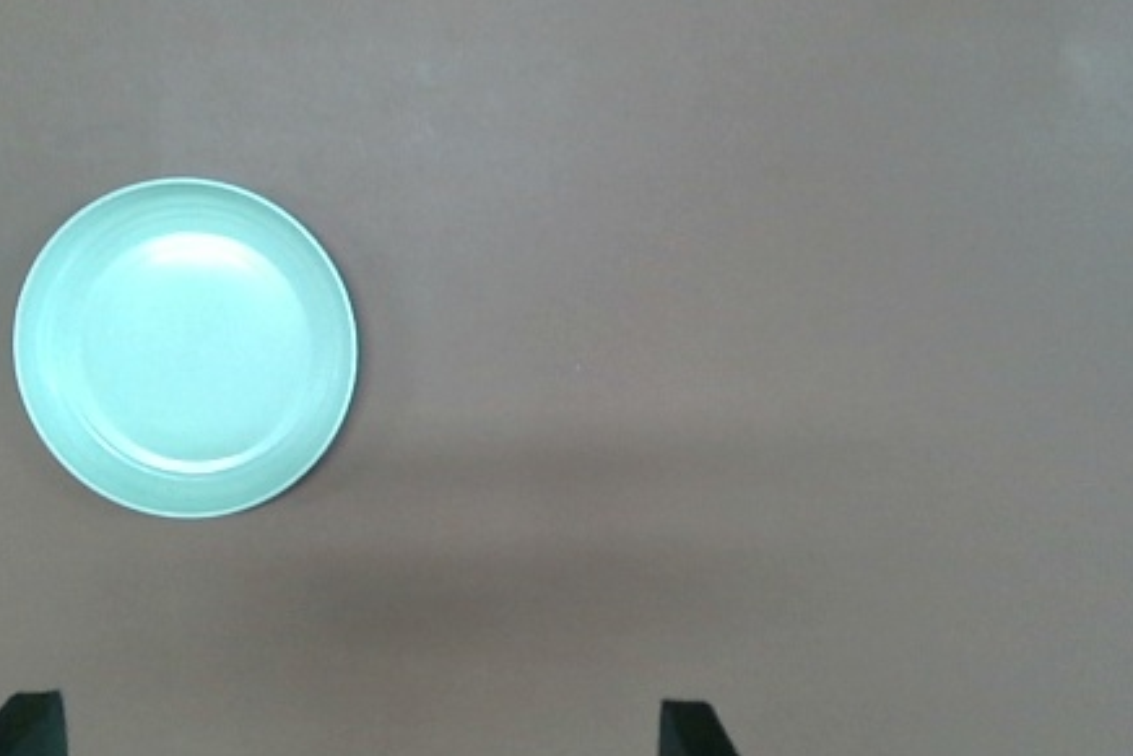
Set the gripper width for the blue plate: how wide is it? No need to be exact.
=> 199 mm.
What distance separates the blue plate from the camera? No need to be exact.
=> 603 mm.
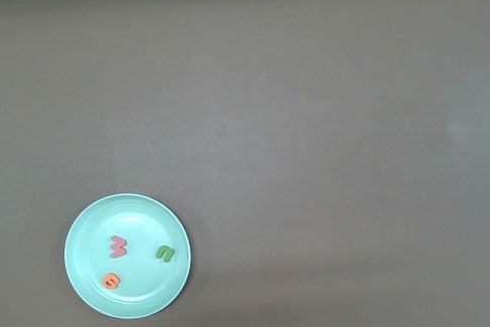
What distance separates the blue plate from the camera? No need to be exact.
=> 633 mm.
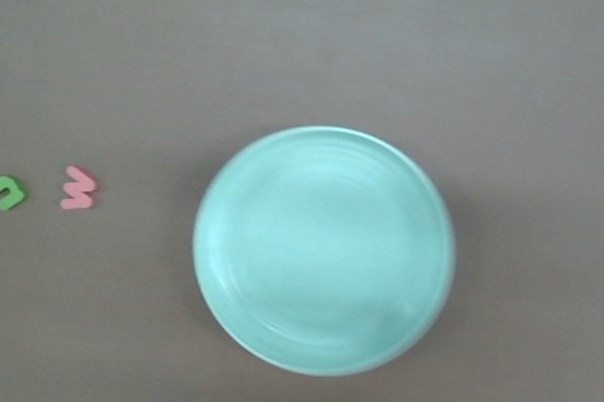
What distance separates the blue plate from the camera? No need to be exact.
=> 469 mm.
